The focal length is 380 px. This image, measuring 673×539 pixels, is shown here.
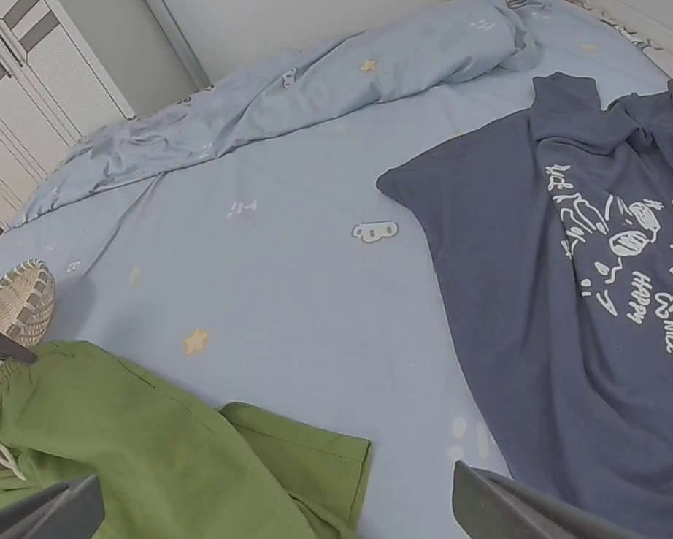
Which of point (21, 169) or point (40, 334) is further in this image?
point (21, 169)

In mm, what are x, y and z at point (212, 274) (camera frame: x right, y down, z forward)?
(-160, 6, 469)

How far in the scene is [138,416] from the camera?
0.28 m

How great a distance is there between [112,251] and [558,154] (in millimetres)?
704

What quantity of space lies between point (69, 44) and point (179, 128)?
0.86 metres

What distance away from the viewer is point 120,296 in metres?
0.51

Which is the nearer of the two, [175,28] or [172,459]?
[172,459]

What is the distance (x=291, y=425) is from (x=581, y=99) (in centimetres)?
55.0

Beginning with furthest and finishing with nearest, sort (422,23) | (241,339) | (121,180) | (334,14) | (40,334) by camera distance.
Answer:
(334,14)
(121,180)
(422,23)
(40,334)
(241,339)

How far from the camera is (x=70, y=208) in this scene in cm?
91.4

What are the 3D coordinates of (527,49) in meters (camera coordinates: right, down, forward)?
(0.346, -0.383, 0.595)

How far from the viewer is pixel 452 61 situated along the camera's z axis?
0.60 meters

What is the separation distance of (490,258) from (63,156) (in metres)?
1.90

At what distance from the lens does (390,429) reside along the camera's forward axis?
0.27 meters

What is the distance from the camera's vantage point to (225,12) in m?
1.45

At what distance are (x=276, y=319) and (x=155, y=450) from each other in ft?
0.57

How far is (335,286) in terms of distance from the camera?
0.39m

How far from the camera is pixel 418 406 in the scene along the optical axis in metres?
0.28

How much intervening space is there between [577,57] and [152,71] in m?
1.54

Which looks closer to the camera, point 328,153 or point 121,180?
point 328,153

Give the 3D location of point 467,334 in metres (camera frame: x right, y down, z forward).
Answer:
(0.106, 0.051, 0.300)

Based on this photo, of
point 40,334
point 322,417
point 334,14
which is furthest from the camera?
point 334,14

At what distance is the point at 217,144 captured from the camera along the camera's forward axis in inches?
29.08
